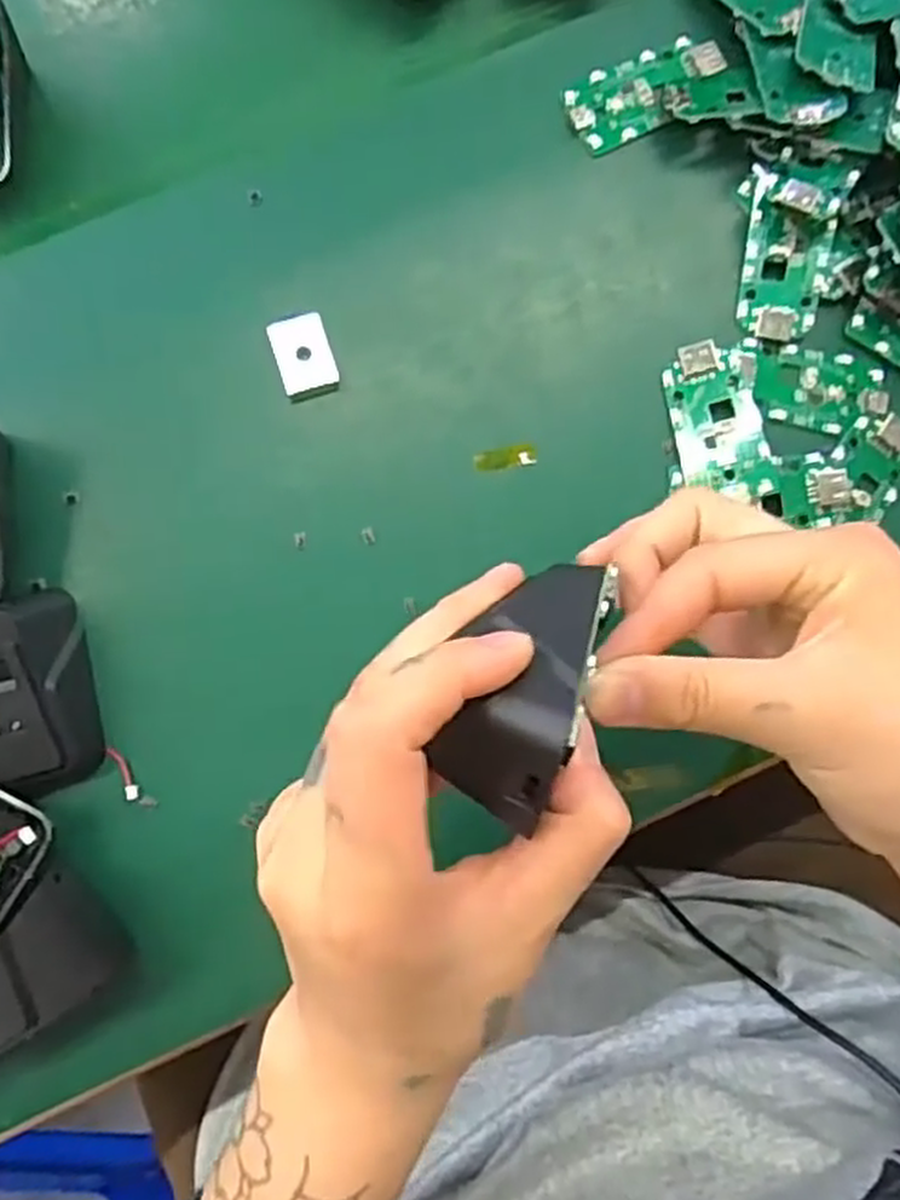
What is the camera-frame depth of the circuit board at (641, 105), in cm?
35.1
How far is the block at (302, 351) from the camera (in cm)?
33.6
